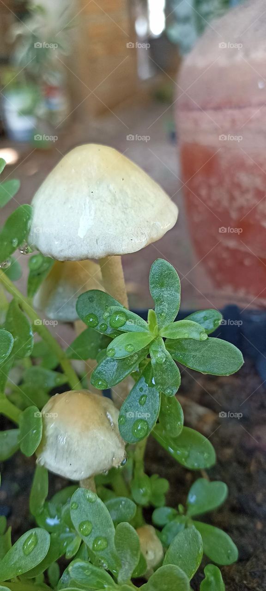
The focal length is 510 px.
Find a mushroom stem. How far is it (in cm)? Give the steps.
Position in the image: (114, 278)
Edge pixels: (107, 256), (126, 307)
Apparent size = √((126 - 107)² + (307 - 256)²) = 54 px
Real size ≈ 1.5 cm
Distance = focal length × real size / apparent size = 510 × 1.5 / 54 = 14.2 cm
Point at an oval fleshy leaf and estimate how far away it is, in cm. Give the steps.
Position in the image: (94, 525)
Edge pixels: (78, 488), (114, 569)
Apparent size = √((114 - 78)² + (569 - 488)²) = 89 px
Real size ≈ 1.8 cm
Distance = focal length × real size / apparent size = 510 × 1.8 / 89 = 10.3 cm
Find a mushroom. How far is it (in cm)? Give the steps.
Position in the image: (99, 212)
Edge pixels: (33, 199), (173, 225)
Apparent size = √((173 - 33)² + (225 - 199)²) = 142 px
Real size ≈ 3.3 cm
Distance = focal length × real size / apparent size = 510 × 3.3 / 142 = 11.9 cm
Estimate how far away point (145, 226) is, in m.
0.118
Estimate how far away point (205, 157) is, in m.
0.191
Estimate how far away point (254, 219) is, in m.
0.178
